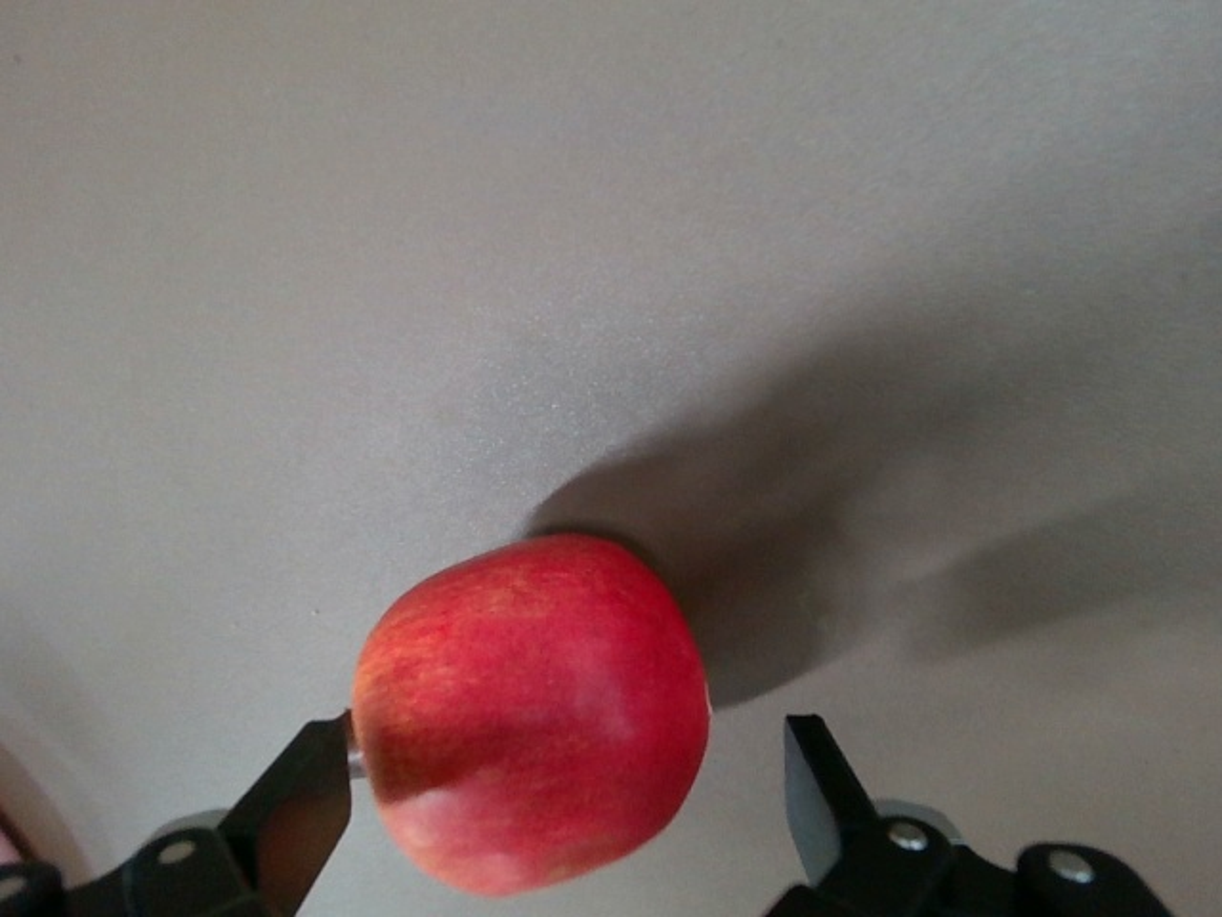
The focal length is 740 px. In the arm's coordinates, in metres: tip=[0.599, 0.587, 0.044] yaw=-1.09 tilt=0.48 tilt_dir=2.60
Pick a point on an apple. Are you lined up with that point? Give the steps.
Apple: pixel (531, 715)
Where the gripper would land: (566, 730)
Error right in the picture ≈ 0.003 m
Error up in the picture ≈ 0.020 m
Picture right, in the arm's axes = (cos(yaw), sin(yaw)) = (cos(-1.09), sin(-1.09)) = (0.462, -0.887)
Picture up, in the arm's axes = (-sin(yaw), cos(yaw)) = (0.887, 0.462)
Move = error right · picture right + error up · picture up = 0.003 · (0.462, -0.887) + 0.020 · (0.887, 0.462) = (0.019, 0.007) m
Goal = tip + move = (0.599, 0.587) + (0.019, 0.007) = (0.618, 0.594) m
Length of the move = √(0.019² + 0.007²) = 0.02025 m
Lined up (within 0.02 m)? 0.02025 ≥ 0.02, so no
